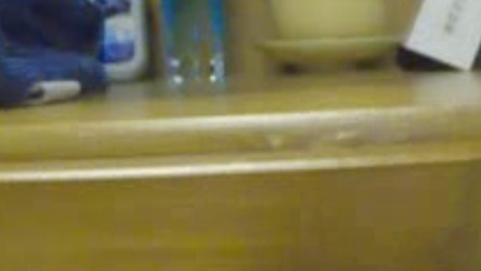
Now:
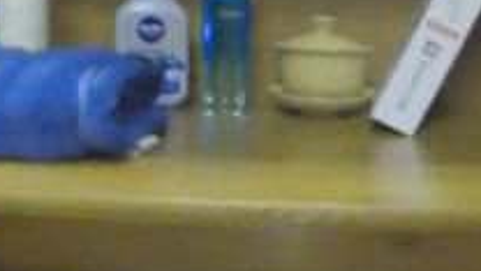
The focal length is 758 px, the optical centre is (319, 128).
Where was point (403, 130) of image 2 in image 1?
[454, 63]
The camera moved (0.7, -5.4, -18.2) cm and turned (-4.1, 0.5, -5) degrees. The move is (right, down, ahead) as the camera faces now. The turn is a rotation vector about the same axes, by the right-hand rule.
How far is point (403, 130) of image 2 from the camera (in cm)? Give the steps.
In image 1: (454, 63)
Lens distortion: too large to triangulate
Estimated depth ≈ 53.2 cm
